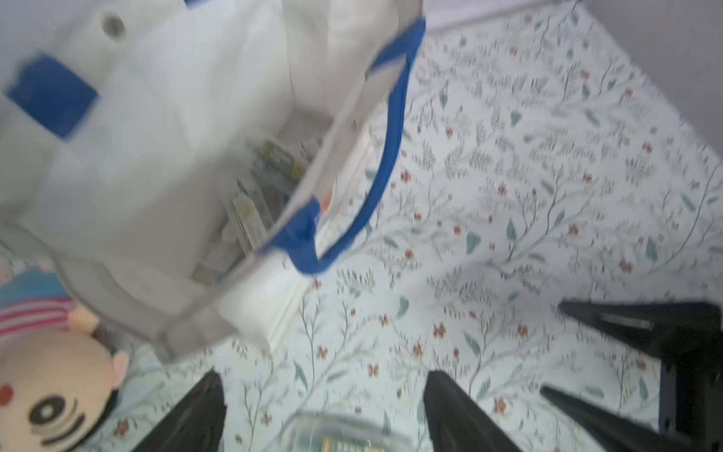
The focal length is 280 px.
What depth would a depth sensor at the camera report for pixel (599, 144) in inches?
~18.4 inches
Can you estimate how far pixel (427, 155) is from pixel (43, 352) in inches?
~18.4 inches
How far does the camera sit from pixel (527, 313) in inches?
~14.5 inches
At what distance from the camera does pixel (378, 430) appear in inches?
~12.0 inches
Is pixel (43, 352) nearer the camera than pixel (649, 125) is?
yes
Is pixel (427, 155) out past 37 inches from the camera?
no
